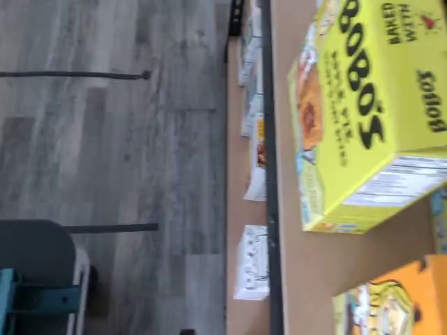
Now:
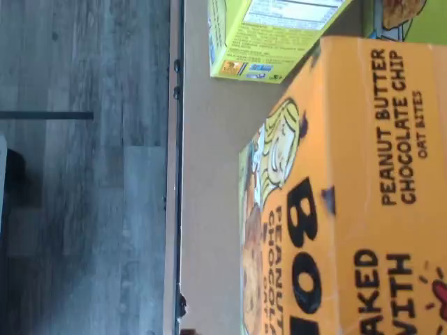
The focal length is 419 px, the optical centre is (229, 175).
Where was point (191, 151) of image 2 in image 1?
[292, 295]
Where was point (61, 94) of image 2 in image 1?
[130, 208]
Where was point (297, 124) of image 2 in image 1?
[411, 309]
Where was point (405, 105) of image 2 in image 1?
out of view
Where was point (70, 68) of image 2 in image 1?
[139, 184]
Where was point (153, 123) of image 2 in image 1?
[212, 232]
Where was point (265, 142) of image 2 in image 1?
[370, 304]
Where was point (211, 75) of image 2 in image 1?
[305, 229]
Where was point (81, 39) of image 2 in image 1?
[149, 159]
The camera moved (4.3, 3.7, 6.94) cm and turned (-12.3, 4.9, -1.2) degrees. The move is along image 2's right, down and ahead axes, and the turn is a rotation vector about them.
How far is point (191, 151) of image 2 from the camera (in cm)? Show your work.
Match in image 1: (292, 295)
Lens distortion: small
Without the rotation = (292, 295) rotated by (12.3, -4.9, 1.2) degrees = (252, 202)
Disparity in x = 252 - 191 = 61 px
Pixels from centre = 252 - 229 = 23 px
Depth = (focal length × move right - pixels from centre × move ahead) / disparity = (419 × 4.3 - 23 × 6.94) / 61 = (1801.7 - 159.62) / 61 = 1642.08 / 61 = 26.9 cm
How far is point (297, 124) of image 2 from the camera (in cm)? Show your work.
Match in image 1: (411, 309)
Lens distortion: small
Without the rotation = (411, 309) rotated by (12.3, -4.9, 1.2) degrees = (361, 215)
Disparity in y = 215 - 124 = 91 px
Pixels from centre = 215 - 175 = 40 px
Depth = (focal length × move down - pixels from centre × move ahead) / disparity = (419 × 3.7 - 40 × 6.94) / 91 = (1550.3 - 277.6) / 91 = 1272.7 / 91 = 14.0 cm
